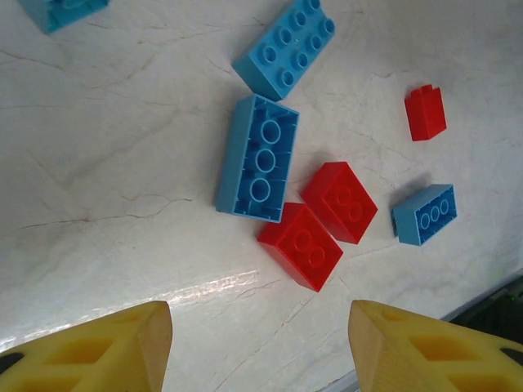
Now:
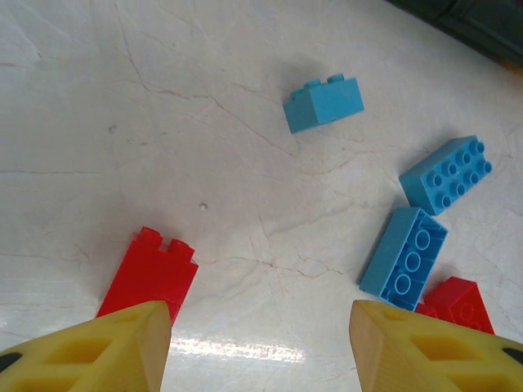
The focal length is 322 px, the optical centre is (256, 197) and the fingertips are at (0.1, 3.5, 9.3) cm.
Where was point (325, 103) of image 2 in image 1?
out of view
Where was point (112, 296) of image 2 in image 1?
out of view
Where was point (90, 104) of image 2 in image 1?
out of view
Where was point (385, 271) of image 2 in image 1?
[234, 181]
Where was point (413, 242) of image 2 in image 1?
[260, 137]
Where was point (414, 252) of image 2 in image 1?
[265, 149]
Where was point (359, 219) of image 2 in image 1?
[193, 128]
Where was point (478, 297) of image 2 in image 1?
[352, 176]
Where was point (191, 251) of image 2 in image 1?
out of view
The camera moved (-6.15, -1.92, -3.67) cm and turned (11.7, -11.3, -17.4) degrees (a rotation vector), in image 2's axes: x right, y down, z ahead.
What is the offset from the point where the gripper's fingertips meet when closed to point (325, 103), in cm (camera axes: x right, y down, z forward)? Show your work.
Match in image 1: out of view, so can't triangulate
Estimated depth ≈ 16.9 cm
Right of the camera = (x - centre x) * depth / focal length = (325 - 256) * 16.9 / 322 = 3.6 cm
Down from the camera = (y - centre y) * depth / focal length = (103 - 197) * 16.9 / 322 = -4.9 cm
Offset = (right, down, depth) - fingertips = (3.6, -4.9, 16.9) - (0.1, 3.5, 9.3) = (3.5, -8.4, 7.6) cm
Between the fingers? no
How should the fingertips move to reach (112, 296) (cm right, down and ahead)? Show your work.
Match in image 1: out of view, so can't triangulate
Estimated depth ≈ 13.2 cm
Right of the camera = (x - centre x) * depth / focal length = (112 - 256) * 13.2 / 322 = -5.9 cm
Down from the camera = (y - centre y) * depth / focal length = (296 - 197) * 13.2 / 322 = 4.1 cm
Offset = (right, down, depth) - fingertips = (-5.9, 4.1, 13.2) - (0.1, 3.5, 9.3) = (-6.0, 0.6, 3.9) cm
Between the fingers? no
